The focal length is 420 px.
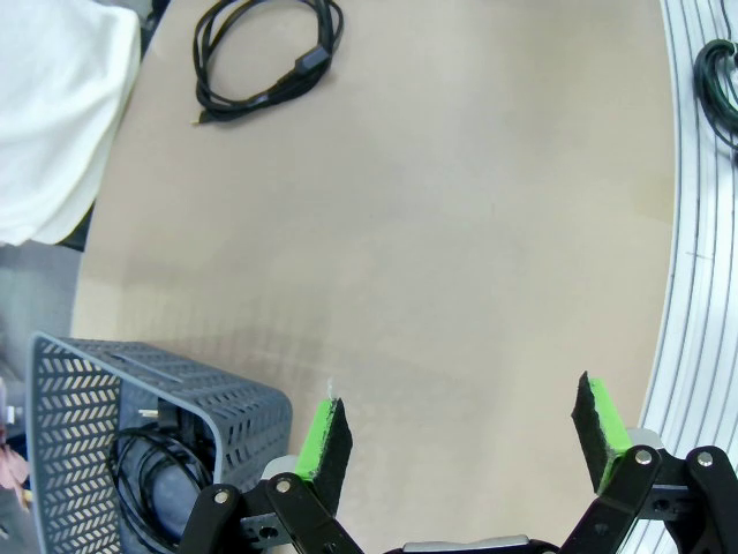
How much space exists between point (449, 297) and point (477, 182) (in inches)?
3.78

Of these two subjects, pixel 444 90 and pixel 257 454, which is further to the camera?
pixel 444 90

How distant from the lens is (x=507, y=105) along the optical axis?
32.6cm

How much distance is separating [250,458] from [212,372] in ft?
0.352

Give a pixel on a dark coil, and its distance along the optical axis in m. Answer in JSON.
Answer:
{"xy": [151, 478], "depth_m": 0.372}

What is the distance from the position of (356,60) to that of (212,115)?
15.4 cm

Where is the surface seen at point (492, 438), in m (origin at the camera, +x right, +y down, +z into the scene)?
(0.098, 0.122, 0.308)

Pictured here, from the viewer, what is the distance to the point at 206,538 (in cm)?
7.6

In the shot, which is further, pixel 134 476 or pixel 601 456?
pixel 134 476

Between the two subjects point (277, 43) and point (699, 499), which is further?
point (277, 43)

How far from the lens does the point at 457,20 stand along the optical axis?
1.120 feet

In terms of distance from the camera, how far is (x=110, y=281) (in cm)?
40.9

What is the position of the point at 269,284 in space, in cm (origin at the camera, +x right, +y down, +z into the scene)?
(-8.9, 0.1, 36.1)

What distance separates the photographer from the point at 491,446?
1.008ft

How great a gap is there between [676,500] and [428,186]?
11.57 inches

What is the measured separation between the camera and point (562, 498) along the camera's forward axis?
289mm

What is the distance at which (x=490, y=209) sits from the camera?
0.323m

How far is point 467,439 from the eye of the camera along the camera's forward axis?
312mm
